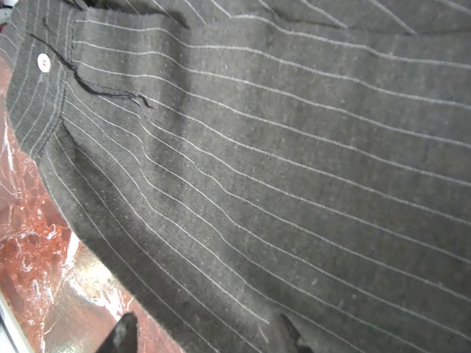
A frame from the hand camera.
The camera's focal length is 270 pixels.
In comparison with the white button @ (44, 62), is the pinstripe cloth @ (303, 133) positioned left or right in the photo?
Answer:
right
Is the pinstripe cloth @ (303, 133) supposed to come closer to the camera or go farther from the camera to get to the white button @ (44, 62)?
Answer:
farther
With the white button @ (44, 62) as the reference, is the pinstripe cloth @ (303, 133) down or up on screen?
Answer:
down
